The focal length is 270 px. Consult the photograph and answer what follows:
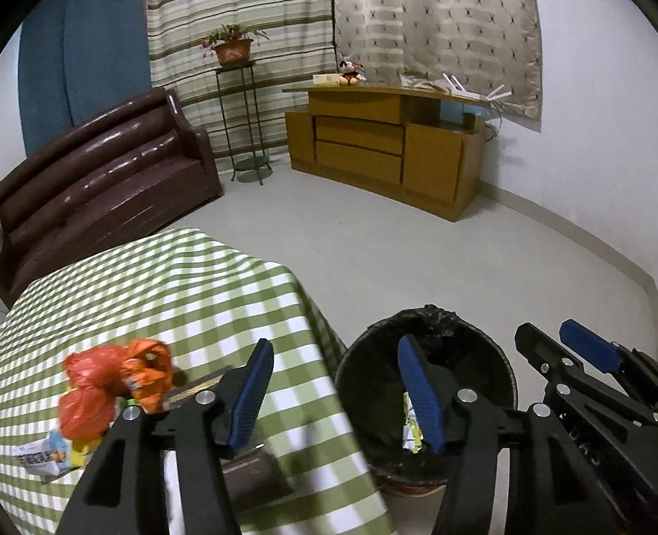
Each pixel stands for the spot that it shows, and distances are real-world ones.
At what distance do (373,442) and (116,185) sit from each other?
2122 mm

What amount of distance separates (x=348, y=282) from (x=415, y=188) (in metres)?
0.696

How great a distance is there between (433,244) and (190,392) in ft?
3.959

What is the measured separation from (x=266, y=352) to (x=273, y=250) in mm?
1159

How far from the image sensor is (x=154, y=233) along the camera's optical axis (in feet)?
4.858

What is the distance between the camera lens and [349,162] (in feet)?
5.192

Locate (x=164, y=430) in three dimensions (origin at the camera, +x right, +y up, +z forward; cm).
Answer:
(-5.0, -4.9, 5.9)

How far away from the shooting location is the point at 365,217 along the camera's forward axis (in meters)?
1.393

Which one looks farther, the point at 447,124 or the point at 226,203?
the point at 226,203

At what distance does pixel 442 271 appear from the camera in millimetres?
1045

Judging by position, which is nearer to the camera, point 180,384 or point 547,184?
point 180,384

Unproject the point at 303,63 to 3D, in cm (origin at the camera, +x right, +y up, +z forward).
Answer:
(-21.2, 163.1, 169.0)

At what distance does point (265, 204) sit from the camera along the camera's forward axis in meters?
1.609

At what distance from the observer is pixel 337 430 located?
13.6 centimetres

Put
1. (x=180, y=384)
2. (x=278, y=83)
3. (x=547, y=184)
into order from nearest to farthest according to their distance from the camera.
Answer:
(x=180, y=384) → (x=547, y=184) → (x=278, y=83)

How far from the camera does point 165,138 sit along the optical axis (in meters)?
1.637

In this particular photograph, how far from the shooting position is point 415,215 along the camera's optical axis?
1.381 m
